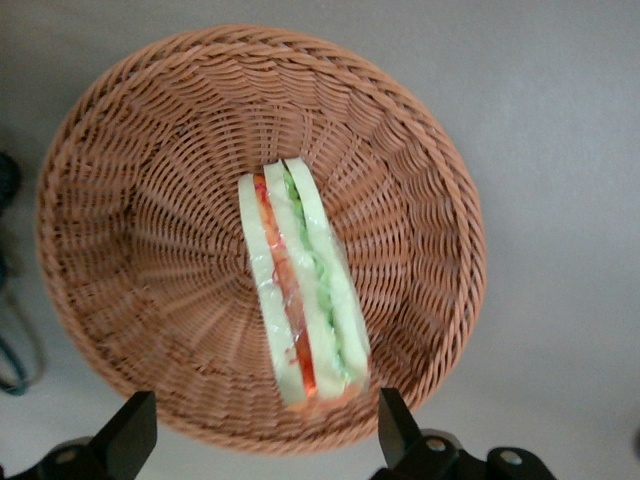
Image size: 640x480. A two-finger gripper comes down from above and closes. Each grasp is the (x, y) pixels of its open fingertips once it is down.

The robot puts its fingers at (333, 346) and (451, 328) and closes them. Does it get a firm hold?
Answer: No

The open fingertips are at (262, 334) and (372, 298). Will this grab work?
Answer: Yes

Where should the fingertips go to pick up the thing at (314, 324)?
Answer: [[256, 318], [367, 291]]

